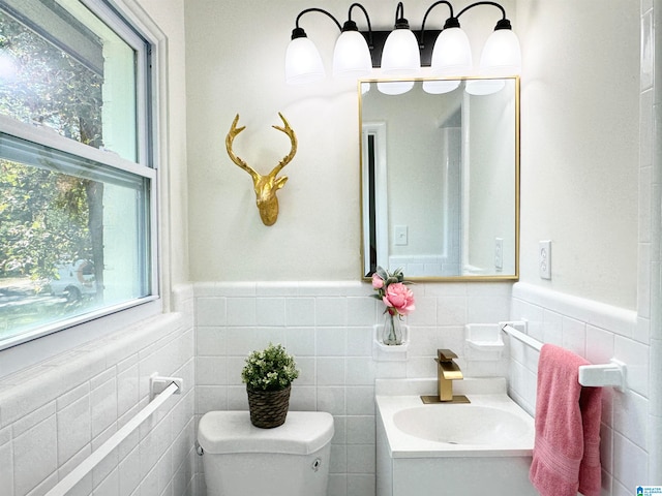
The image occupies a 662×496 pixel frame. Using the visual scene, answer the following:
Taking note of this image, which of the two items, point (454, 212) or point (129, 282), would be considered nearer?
point (129, 282)

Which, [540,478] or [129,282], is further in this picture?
[129,282]

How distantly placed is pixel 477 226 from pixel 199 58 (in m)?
1.21

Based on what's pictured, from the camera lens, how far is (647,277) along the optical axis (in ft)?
2.89

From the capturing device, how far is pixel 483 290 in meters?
1.64

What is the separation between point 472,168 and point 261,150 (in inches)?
30.9

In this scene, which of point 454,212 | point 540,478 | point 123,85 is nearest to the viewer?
point 540,478

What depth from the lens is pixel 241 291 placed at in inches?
65.1

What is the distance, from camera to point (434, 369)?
1.65 m

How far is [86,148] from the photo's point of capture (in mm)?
1055

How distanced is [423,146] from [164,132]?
0.91 m

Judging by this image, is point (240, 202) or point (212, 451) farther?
point (240, 202)

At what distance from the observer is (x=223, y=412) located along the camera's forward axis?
5.28 feet

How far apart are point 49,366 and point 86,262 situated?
0.99ft

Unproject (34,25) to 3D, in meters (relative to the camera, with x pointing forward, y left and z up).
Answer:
(0.93, 0.62, 0.47)

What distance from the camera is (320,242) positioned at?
166cm

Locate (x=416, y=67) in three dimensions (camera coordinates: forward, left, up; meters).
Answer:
(1.52, -0.29, 0.62)

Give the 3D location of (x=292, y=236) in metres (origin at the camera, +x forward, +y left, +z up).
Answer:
(1.66, 0.15, 0.04)

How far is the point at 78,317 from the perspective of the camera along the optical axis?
1.03m

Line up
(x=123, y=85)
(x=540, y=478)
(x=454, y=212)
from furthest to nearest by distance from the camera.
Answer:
(x=454, y=212) > (x=123, y=85) > (x=540, y=478)

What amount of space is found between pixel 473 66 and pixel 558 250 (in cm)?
77

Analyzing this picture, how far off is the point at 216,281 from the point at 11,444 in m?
0.97

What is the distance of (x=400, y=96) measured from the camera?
1617mm
